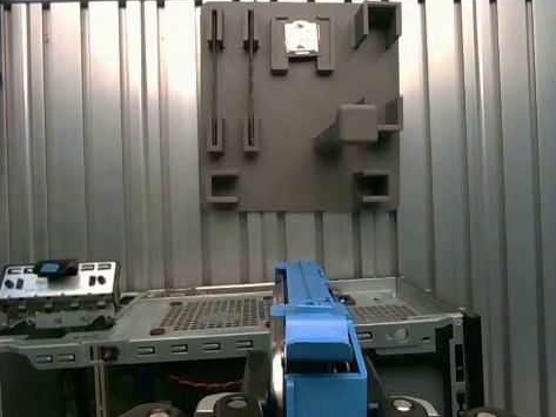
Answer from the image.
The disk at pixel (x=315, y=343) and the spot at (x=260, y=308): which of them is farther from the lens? The spot at (x=260, y=308).
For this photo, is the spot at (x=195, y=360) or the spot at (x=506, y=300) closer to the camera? The spot at (x=195, y=360), by the look of it.
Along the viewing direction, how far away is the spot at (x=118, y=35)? 47.9 centimetres from the camera.
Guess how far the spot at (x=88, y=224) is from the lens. It's about 48.2 centimetres away.
